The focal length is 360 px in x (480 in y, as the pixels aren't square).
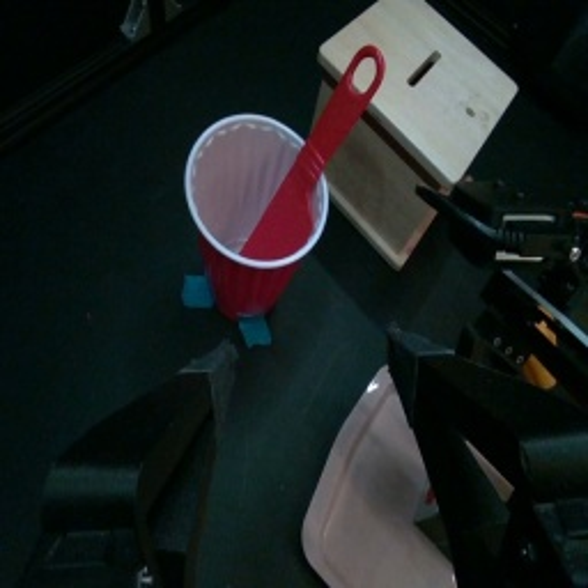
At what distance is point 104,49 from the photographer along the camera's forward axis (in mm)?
415

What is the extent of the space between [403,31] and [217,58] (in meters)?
0.237

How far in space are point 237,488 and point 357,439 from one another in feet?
0.358

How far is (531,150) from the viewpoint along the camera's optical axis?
21.16 inches

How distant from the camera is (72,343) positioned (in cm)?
31.5

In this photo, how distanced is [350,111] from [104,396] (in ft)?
0.864

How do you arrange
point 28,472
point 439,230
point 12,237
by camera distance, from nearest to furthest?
point 28,472, point 12,237, point 439,230

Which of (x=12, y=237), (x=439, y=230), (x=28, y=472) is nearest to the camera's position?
(x=28, y=472)

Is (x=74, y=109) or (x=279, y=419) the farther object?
(x=74, y=109)

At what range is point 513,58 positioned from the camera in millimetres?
641

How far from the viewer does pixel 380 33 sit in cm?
36.7

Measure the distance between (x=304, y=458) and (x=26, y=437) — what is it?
226 millimetres

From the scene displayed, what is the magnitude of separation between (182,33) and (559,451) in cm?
53.2

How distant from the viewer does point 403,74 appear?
35.1cm

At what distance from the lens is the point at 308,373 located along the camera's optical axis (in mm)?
346

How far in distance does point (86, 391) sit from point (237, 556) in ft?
0.537

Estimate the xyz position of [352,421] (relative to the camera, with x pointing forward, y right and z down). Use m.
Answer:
(0.328, 0.052, 0.085)

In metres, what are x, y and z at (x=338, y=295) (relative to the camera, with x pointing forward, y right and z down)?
(0.382, 0.046, -0.001)

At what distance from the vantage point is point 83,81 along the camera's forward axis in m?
0.403

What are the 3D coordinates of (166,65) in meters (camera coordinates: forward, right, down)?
(0.448, -0.161, -0.218)

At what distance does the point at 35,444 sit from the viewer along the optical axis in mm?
284

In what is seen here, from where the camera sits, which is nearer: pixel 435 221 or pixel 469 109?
pixel 469 109

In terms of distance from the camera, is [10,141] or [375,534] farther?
[10,141]
